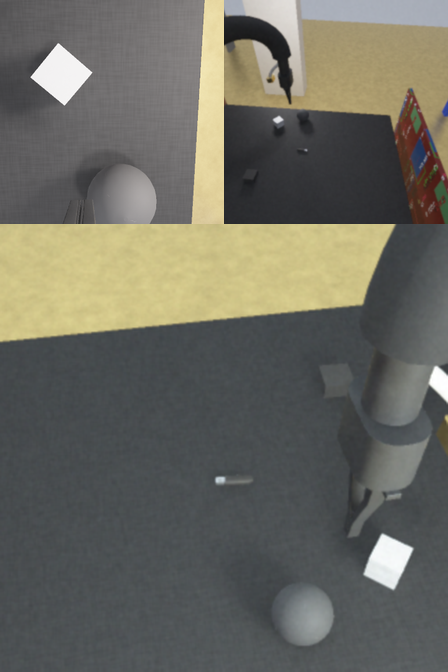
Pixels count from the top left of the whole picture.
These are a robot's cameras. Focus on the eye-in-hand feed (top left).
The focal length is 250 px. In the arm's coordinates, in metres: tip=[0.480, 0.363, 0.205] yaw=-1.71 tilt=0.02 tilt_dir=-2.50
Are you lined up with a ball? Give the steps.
Ball: at (122, 196)
Spot straight below the gripper: (87, 141)
Offset right in the picture: about 0.030 m
Offset up in the picture: about -0.031 m
Picture right, in the arm's axes = (cos(yaw), sin(yaw)) = (cos(-1.71), sin(-1.71)) = (-0.139, -0.990)
Picture up, in the arm's axes = (-sin(yaw), cos(yaw)) = (0.990, -0.139)
Move = offset right * picture right + offset up * picture up = 0.030 * (-0.139, -0.990) + (-0.031) * (0.990, -0.139) = (-0.035, -0.025) m
New position = tip + move = (0.480, 0.363) + (-0.035, -0.025) = (0.445, 0.338) m
Length of the move = sqrt((-0.035)^2 + (-0.025)^2) = 0.043 m
Lined up (within 0.02 m)? 0.043 >= 0.02, so no
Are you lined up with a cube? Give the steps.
Cube: at (61, 74)
Spot straight below the gripper: (87, 141)
Offset right in the picture: about -0.018 m
Offset up in the picture: about 0.072 m
Picture right, in the arm's axes = (cos(yaw), sin(yaw)) = (cos(-1.71), sin(-1.71)) = (-0.139, -0.990)
Picture up, in the arm's axes = (-sin(yaw), cos(yaw)) = (0.990, -0.139)
Move = offset right * picture right + offset up * picture up = -0.018 * (-0.139, -0.990) + 0.072 * (0.990, -0.139) = (0.074, 0.008) m
New position = tip + move = (0.480, 0.363) + (0.074, 0.008) = (0.554, 0.371) m
Length of the move = sqrt(0.074^2 + 0.008^2) = 0.074 m
Lined up (within 0.02 m)? 0.074 >= 0.02, so no
